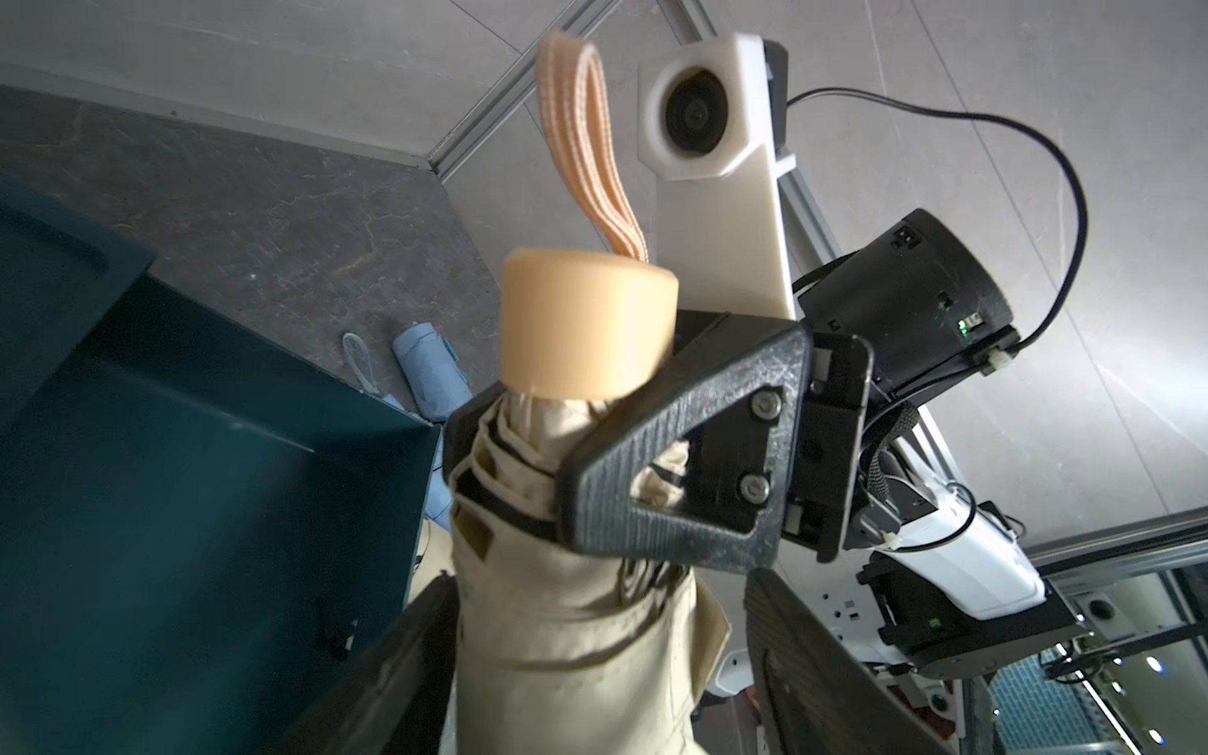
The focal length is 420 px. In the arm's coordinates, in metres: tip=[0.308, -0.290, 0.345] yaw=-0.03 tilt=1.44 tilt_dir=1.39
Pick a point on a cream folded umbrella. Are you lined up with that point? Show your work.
Cream folded umbrella: pixel (574, 640)
Going straight down, the gripper lands at: (603, 599)
Error right in the picture ~ -0.018 m
Error up in the picture ~ -0.015 m
Picture right, in the arm's axes = (cos(yaw), sin(yaw)) = (cos(-0.03), sin(-0.03)) = (1.000, -0.030)
Picture up, in the arm's axes = (-sin(yaw), cos(yaw)) = (0.030, 1.000)
Move = error right * picture right + error up * picture up = -0.018 * (1.000, -0.030) + (-0.015) * (0.030, 1.000) = (-0.018, -0.014) m
Goal = tip + move = (0.308, -0.290) + (-0.018, -0.014) = (0.290, -0.304) m
Length of the move = sqrt((-0.018)**2 + (-0.014)**2) = 0.023 m
Lined up (within 0.02 m)? 0.023 >= 0.02, so no
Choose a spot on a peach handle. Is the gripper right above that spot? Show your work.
Peach handle: pixel (586, 328)
Going straight down, the gripper lands at: (603, 599)
Error right in the picture ~ -0.047 m
Error up in the picture ~ 0.015 m
Picture right, in the arm's axes = (cos(yaw), sin(yaw)) = (cos(-0.03), sin(-0.03)) = (1.000, -0.030)
Picture up, in the arm's axes = (-sin(yaw), cos(yaw)) = (0.030, 1.000)
Move = error right * picture right + error up * picture up = -0.047 * (1.000, -0.030) + 0.015 * (0.030, 1.000) = (-0.047, 0.016) m
Goal = tip + move = (0.308, -0.290) + (-0.047, 0.016) = (0.261, -0.274) m
Length of the move = sqrt((-0.047)**2 + 0.016**2) = 0.050 m
Lined up (within 0.02 m)? 0.050 >= 0.02, so no
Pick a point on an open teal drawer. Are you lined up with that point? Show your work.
Open teal drawer: pixel (195, 523)
Going straight down, the gripper lands at: (603, 599)
Error right in the picture ~ -0.063 m
Error up in the picture ~ 0.057 m
Picture right, in the arm's axes = (cos(yaw), sin(yaw)) = (cos(-0.03), sin(-0.03)) = (1.000, -0.030)
Picture up, in the arm's axes = (-sin(yaw), cos(yaw)) = (0.030, 1.000)
Move = error right * picture right + error up * picture up = -0.063 * (1.000, -0.030) + 0.057 * (0.030, 1.000) = (-0.061, 0.059) m
Goal = tip + move = (0.308, -0.290) + (-0.061, 0.059) = (0.247, -0.231) m
Length of the move = sqrt((-0.061)**2 + 0.059**2) = 0.085 m
Lined up (within 0.02 m)? 0.085 >= 0.02, so no
